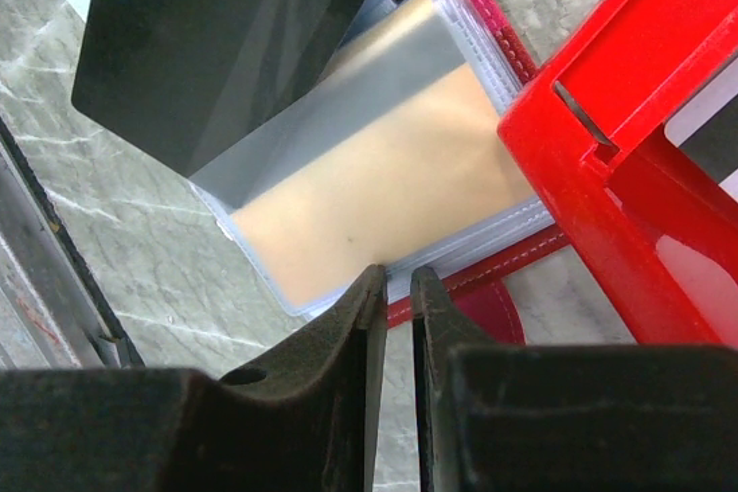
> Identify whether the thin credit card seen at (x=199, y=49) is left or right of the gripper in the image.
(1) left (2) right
(1)
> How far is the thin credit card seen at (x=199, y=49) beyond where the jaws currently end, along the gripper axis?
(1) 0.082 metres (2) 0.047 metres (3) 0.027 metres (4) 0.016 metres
(3)
